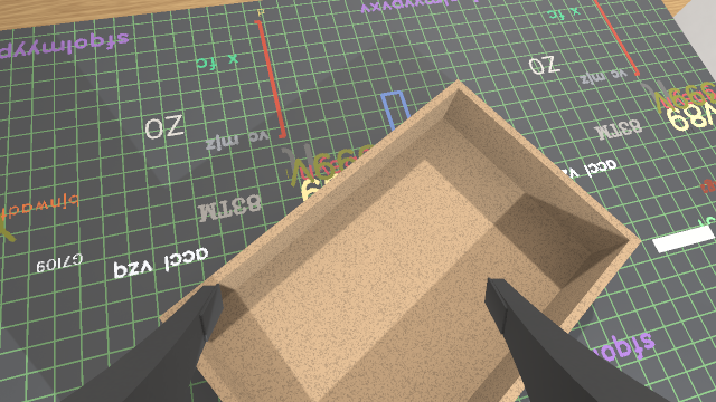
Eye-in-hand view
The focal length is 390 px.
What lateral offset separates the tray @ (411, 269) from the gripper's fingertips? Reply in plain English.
Best guess: 1.6 in right.
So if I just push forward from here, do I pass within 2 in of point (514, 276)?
no
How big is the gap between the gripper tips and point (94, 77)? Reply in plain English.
11.8 in.
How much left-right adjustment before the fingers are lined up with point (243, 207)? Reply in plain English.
About 3.0 in left.
